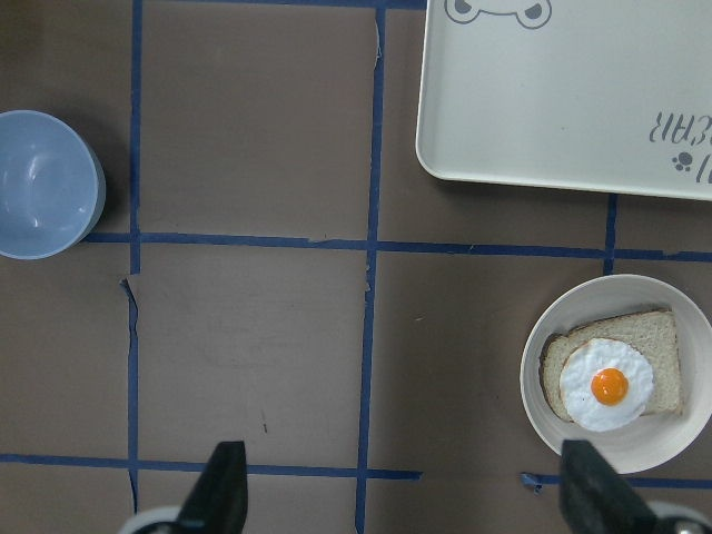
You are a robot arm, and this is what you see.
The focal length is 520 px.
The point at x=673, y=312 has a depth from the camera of 20 in.
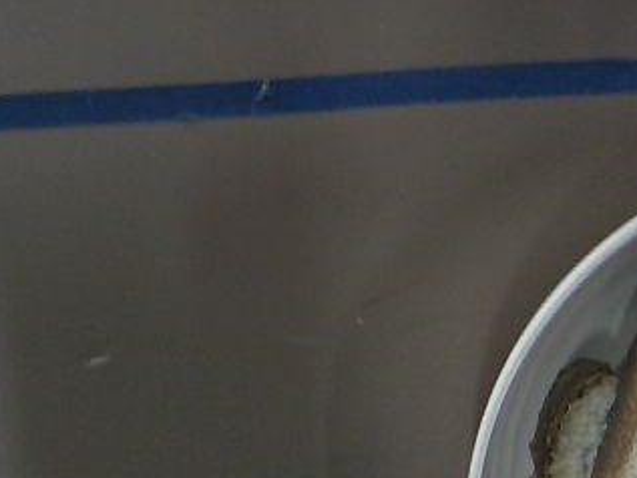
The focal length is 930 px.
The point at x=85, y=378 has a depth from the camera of 10 in.
